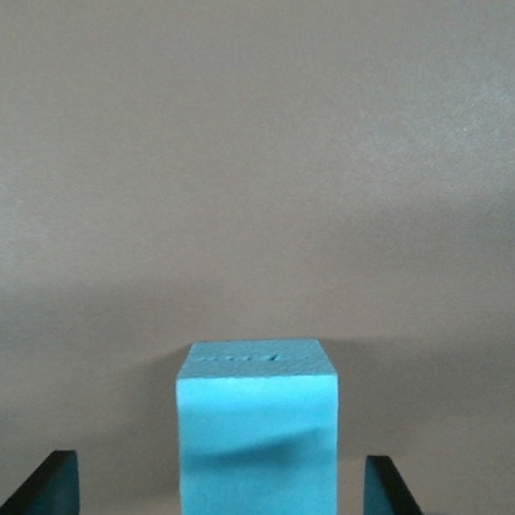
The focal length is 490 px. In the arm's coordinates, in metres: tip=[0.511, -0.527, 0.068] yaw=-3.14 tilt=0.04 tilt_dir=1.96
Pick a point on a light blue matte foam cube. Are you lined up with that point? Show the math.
Light blue matte foam cube: pixel (258, 435)
Going straight down, the gripper lands at: (222, 472)
Offset right in the image ~ 0.013 m
Offset up in the image ~ 0.013 m
Image right, in the arm's axes = (cos(yaw), sin(yaw)) = (cos(-3.14), sin(-3.14)) = (-1.000, -0.002)
Image up, in the arm's axes = (-sin(yaw), cos(yaw)) = (0.002, -1.000)
Move = offset right * image right + offset up * image up = 0.013 * (-1.000, -0.002) + 0.013 * (0.002, -1.000) = (-0.013, -0.013) m
New position = tip + move = (0.511, -0.527) + (-0.013, -0.013) = (0.498, -0.540) m
Length of the move = sqrt((-0.013)**2 + (-0.013)**2) = 0.018 m
Lined up (within 0.02 m)? 0.018 < 0.02, so yes
